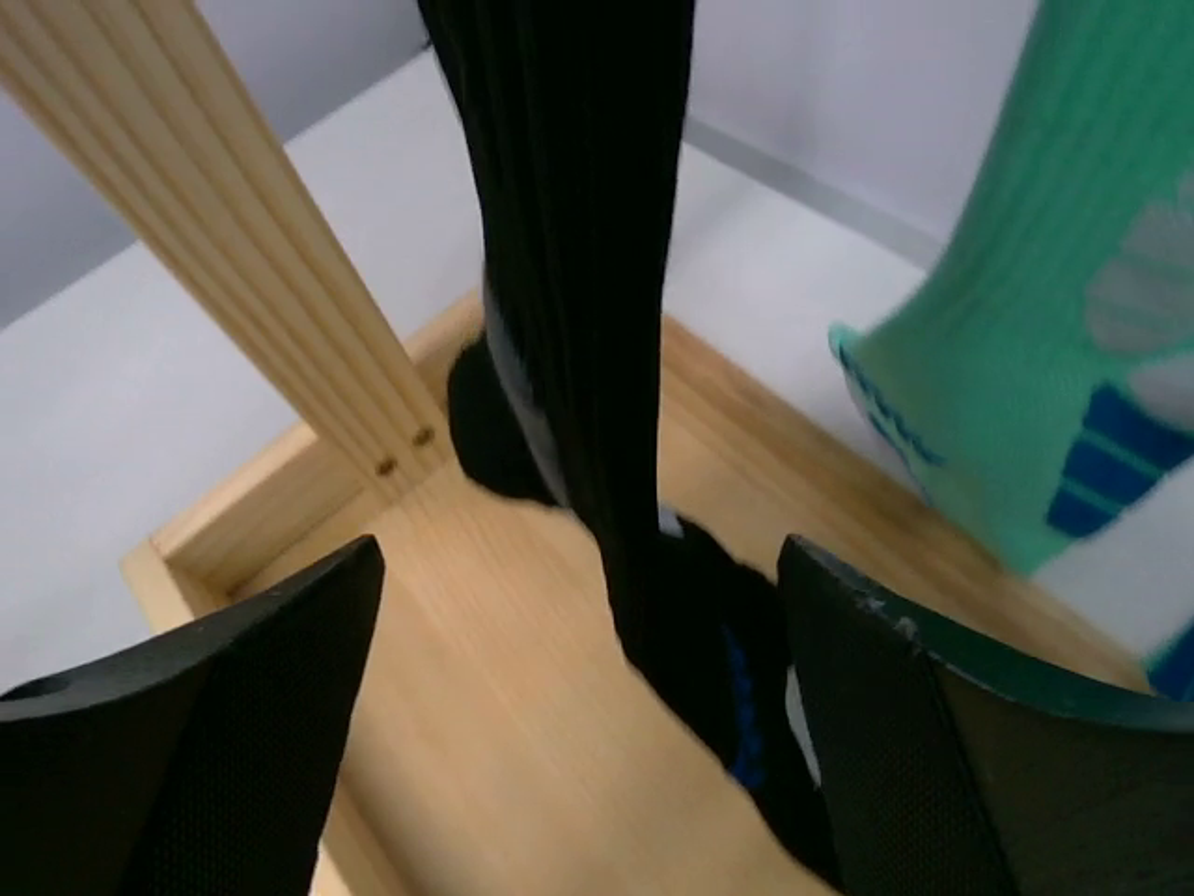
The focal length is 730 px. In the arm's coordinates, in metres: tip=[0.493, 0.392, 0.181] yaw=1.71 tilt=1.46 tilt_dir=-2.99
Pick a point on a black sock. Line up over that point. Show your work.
Black sock: pixel (569, 245)
Spot straight below the gripper: (578, 553)
Gap right in the image ≈ 0.011 m
Gap up in the image ≈ -0.005 m (measured in the arm's xy plane; from this camera angle, the point appears above the landing spot)
Image right, in the arm's axes = (cos(yaw), sin(yaw)) = (cos(1.71), sin(1.71)) = (-0.139, 0.990)
Image up, in the arm's axes = (-sin(yaw), cos(yaw)) = (-0.990, -0.139)
Move = gap right × image right + gap up × image up = 0.011 × (-0.139, 0.990) + (-0.005) × (-0.990, -0.139) = (0.003, 0.012) m
Goal = tip + move = (0.493, 0.392) + (0.003, 0.012) = (0.496, 0.404) m
Length of the move = √(0.003² + 0.012²) = 0.012 m
Already lined up (within 0.02 m)? 0.012 < 0.02, so yes
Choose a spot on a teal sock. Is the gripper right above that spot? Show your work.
Teal sock: pixel (1017, 392)
Spot straight below the gripper: (578, 553)
Gap right in the image ≈ 0.100 m
Gap up in the image ≈ 0.038 m
Image right, in the arm's axes = (cos(yaw), sin(yaw)) = (cos(1.71), sin(1.71)) = (-0.139, 0.990)
Image up, in the arm's axes = (-sin(yaw), cos(yaw)) = (-0.990, -0.139)
Move = gap right × image right + gap up × image up = 0.100 × (-0.139, 0.990) + 0.038 × (-0.990, -0.139) = (-0.052, 0.094) m
Goal = tip + move = (0.493, 0.392) + (-0.052, 0.094) = (0.441, 0.486) m
Length of the move = √((-0.052)² + 0.094²) = 0.107 m
Lined up (within 0.02 m)? 0.107 ≥ 0.02, so no
